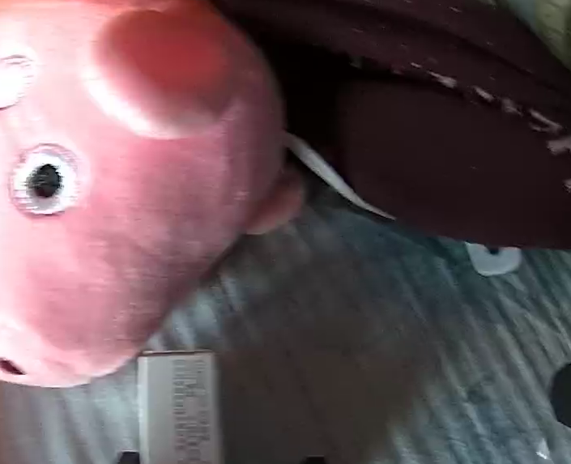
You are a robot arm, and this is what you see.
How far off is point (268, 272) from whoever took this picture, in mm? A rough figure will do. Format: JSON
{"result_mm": 163}
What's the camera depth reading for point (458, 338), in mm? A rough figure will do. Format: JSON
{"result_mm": 161}
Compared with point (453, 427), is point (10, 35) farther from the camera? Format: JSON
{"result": false}
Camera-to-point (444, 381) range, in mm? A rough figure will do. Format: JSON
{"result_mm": 152}
